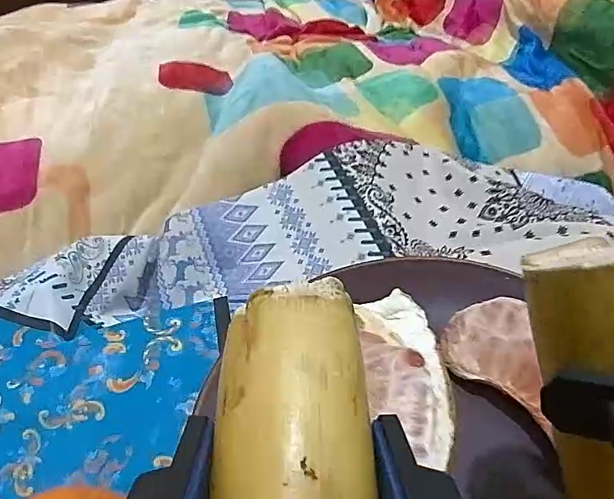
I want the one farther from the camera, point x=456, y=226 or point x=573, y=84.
point x=573, y=84
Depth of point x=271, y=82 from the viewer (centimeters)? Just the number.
44.6
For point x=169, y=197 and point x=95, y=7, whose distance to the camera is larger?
point x=95, y=7
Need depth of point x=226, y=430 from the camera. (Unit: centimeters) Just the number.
9.9
